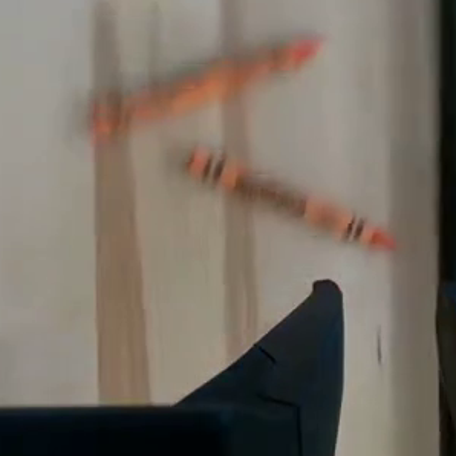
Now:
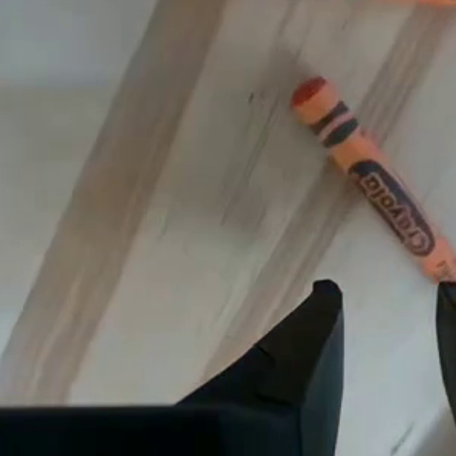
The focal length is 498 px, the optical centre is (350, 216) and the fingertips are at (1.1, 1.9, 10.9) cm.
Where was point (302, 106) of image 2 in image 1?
[192, 167]
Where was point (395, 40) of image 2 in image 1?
[221, 116]
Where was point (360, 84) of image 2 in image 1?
[216, 142]
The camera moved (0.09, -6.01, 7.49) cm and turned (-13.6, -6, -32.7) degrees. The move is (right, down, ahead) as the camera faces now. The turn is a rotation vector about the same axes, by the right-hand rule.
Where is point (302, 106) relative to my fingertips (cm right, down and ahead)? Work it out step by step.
Same point in image 1: (192, 167)
Lens distortion: small
With the camera's turn undone = (192, 167) rotated by (13.6, 6, 32.7) degrees = (324, -17)
Parallax in y = -17 - 106 = -123 px
Pixels from centre = -17 - 216 = -233 px
Depth = (focal length * move down - pixels from centre * move ahead) / parallax = (498 * (-6.01) - (-233) * 7.49) / (-123) = (-2992.98 - (-1745.17)) / (-123) = -1247.81 / (-123) = 10.1 cm
Right of the camera = (x - centre x) * depth / focal length = (302 - 350) * 10.1 / 498 = -1.0 cm
Down from the camera = (y - centre y) * depth / focal length = (106 - 216) * 10.1 / 498 = -2.2 cm
Offset = (right, down, depth) - fingertips = (-1.0, -2.2, 10.1) - (1.1, 1.9, 10.9) = (-2.1, -4.1, -0.8) cm
Between the fingers? no
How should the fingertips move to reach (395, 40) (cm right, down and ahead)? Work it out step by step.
Same point in image 1: (221, 116)
Lens distortion: small
With the camera's turn undone = (221, 116) rotated by (13.6, 6, 32.7) degrees = (378, -52)
Parallax in y = -52 - 40 = -92 px
Pixels from centre = -52 - 216 = -268 px
Depth = (focal length * move down - pixels from centre * move ahead) / parallax = (498 * (-6.01) - (-268) * 7.49) / (-92) = (-2992.98 - (-2007.32)) / (-92) = -985.66 / (-92) = 10.7 cm
Right of the camera = (x - centre x) * depth / focal length = (395 - 350) * 10.7 / 498 = 1.0 cm
Down from the camera = (y - centre y) * depth / focal length = (40 - 216) * 10.7 / 498 = -3.8 cm
Offset = (right, down, depth) - fingertips = (1.0, -3.8, 10.7) - (1.1, 1.9, 10.9) = (-0.1, -5.7, -0.2) cm
Between the fingers? no
